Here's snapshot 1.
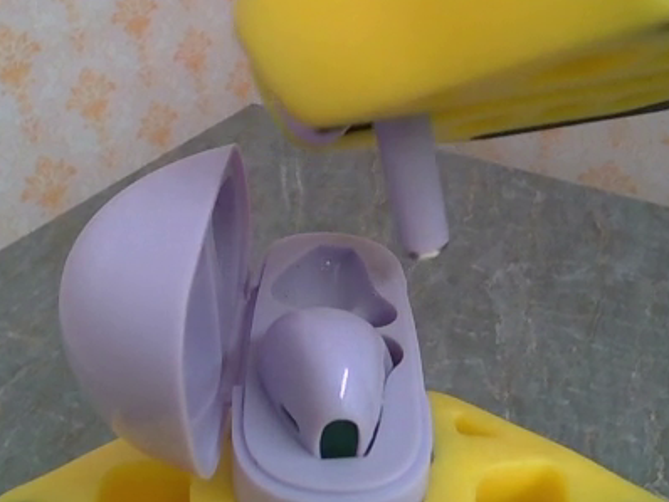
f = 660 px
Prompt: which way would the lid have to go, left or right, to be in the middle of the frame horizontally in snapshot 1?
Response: Right

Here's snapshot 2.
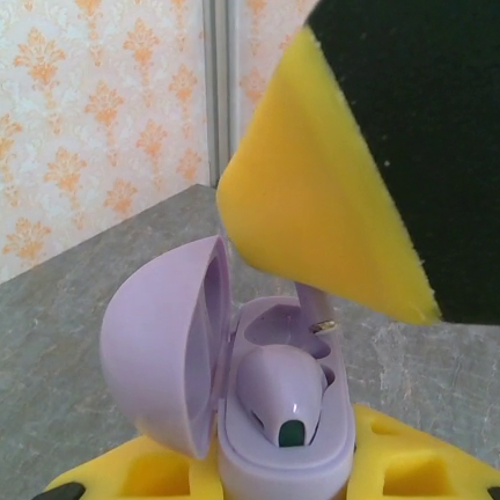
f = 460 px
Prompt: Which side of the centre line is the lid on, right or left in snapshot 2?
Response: Left

